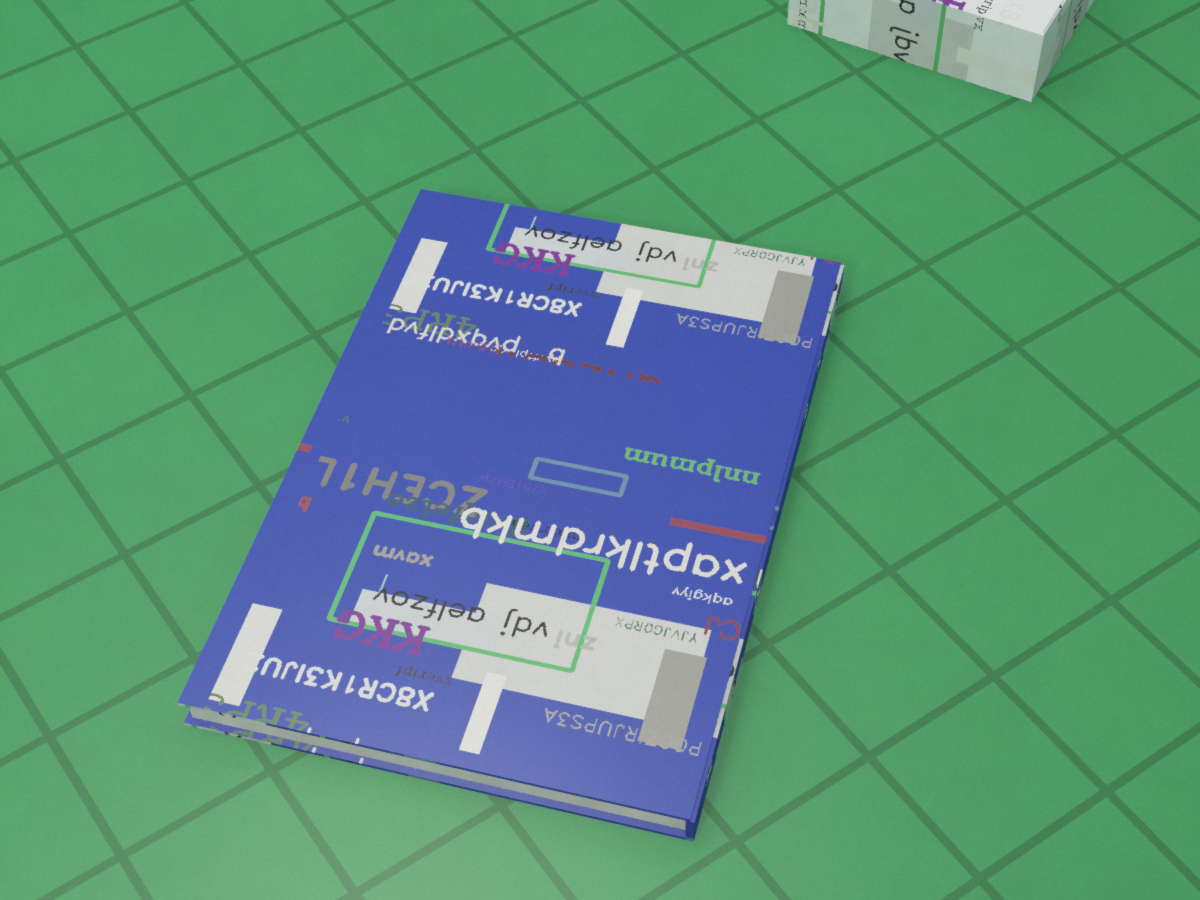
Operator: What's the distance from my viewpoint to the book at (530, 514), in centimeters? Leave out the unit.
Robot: 52.3
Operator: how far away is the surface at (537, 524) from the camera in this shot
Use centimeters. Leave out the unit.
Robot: 52.1
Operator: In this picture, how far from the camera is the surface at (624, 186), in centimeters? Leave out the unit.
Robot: 61.7
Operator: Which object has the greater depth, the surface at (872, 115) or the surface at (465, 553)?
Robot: surface at (872, 115)
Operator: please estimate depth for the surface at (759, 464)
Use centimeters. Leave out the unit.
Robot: 53.2
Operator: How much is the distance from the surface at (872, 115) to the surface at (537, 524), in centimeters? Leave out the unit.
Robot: 19.8
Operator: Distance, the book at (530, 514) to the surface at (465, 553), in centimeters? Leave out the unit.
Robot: 2.1
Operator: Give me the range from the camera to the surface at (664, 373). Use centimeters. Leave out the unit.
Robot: 55.4
